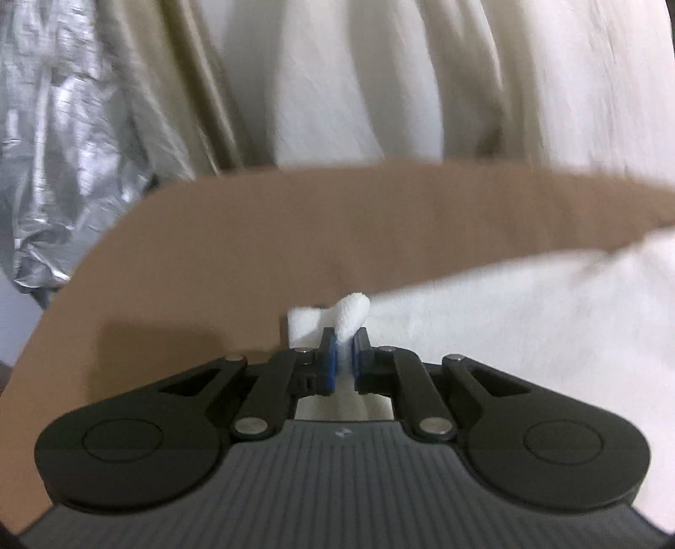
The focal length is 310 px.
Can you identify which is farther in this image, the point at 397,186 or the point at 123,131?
the point at 123,131

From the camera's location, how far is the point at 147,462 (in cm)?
4.6

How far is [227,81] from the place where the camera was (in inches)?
27.94

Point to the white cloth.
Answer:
(527, 321)

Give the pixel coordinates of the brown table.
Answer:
(295, 237)

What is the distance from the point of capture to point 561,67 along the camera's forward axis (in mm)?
277

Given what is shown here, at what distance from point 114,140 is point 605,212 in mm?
874

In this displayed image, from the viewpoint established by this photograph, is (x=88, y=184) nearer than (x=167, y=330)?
No

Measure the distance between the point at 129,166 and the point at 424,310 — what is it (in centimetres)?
72.9

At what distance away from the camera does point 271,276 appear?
218 millimetres

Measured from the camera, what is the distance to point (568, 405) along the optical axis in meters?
0.06

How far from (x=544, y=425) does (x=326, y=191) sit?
26.5 centimetres

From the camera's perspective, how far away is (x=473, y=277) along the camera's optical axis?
193mm

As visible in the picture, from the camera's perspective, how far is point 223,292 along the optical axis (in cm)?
21.3

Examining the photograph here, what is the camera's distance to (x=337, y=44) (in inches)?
16.19

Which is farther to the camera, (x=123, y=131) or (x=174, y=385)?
(x=123, y=131)

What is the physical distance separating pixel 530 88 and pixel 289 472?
45.9cm

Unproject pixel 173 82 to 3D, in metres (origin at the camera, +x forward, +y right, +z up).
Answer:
(0.596, -0.417, 0.486)

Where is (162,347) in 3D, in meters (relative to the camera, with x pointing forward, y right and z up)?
(0.183, -0.119, -0.048)
